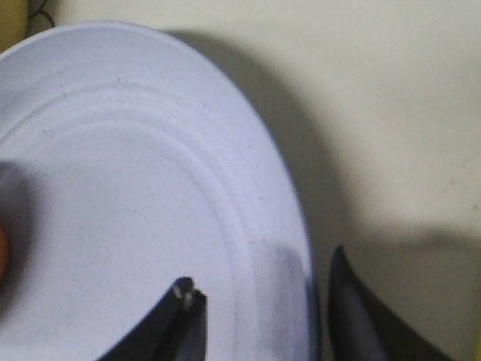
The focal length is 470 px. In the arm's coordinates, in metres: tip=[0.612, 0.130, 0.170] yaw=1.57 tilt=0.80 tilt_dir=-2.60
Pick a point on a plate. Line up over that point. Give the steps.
Plate: pixel (128, 172)
Going straight down, the gripper lands at: (294, 311)
Gap right in the picture ≈ -0.075 m
Gap up in the picture ≈ 0.056 m
Picture right, in the arm's axes = (cos(yaw), sin(yaw)) = (cos(1.57), sin(1.57)) = (0.001, 1.000)
Picture up, in the arm's axes = (-sin(yaw), cos(yaw)) = (-1.000, 0.001)
Move = gap right × picture right + gap up × picture up = -0.075 × (0.001, 1.000) + 0.056 × (-1.000, 0.001) = (-0.056, -0.075) m
Goal = tip + move = (0.612, 0.130) + (-0.056, -0.075) = (0.556, 0.055) m
Length of the move = √((-0.056)² + (-0.075)²) = 0.094 m
Lined up to begin with (within 0.02 m)? 0.094 ≥ 0.02, so no
